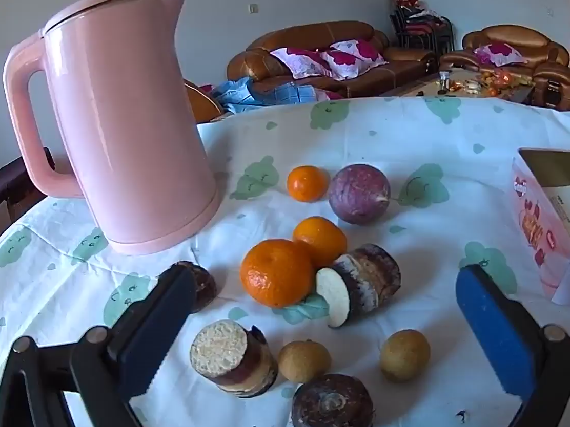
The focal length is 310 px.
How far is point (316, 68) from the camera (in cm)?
231.8
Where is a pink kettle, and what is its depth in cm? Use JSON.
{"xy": [124, 125], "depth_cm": 21.7}
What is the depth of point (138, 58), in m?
0.208
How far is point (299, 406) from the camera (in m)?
0.117
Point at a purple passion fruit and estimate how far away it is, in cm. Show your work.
Pixel: (360, 194)
Edge pixels: (326, 194), (390, 194)
Span in the image = 390 − 326 = 64 px
Actual span ≈ 5.2 cm
Distance from the camera = focal length × actual span ÷ span in the image = 310 × 5.2 ÷ 64 = 25.2 cm
